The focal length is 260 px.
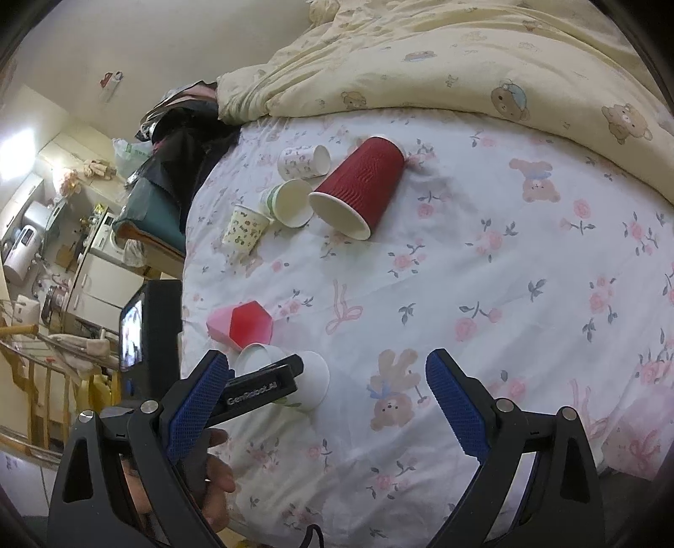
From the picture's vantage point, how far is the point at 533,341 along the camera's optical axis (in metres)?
0.159

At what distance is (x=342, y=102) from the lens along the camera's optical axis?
415 millimetres

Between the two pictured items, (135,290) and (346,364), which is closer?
(346,364)

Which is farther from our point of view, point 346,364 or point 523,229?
point 346,364

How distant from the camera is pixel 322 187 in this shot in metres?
0.277

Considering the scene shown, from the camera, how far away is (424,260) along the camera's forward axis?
25.9 centimetres

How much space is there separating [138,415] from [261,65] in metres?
1.339

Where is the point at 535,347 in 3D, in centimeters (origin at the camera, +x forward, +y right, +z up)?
(15.6, 17.1, -5.5)

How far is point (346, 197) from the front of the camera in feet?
0.863

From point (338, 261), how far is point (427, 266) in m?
0.116

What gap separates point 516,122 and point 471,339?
0.890 feet

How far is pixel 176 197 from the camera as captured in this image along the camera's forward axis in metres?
0.640

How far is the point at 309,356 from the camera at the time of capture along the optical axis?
276 mm

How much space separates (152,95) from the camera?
1026mm

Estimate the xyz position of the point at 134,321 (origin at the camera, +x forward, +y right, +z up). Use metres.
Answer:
(0.129, -0.120, -0.025)

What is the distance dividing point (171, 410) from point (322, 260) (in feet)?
0.942

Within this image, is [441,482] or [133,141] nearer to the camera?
[441,482]
